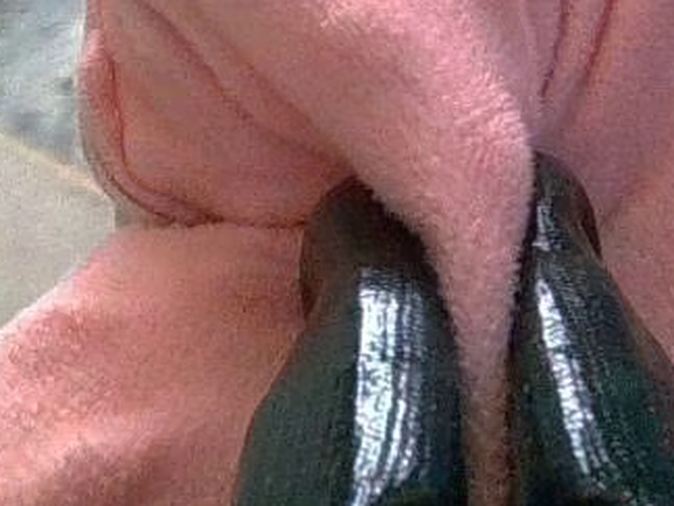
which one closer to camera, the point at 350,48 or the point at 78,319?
The point at 350,48
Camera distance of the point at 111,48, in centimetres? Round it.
12 cm
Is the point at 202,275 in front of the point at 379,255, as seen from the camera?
Nope
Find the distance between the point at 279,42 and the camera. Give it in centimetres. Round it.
8 cm
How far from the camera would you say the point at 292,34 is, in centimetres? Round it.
8 cm
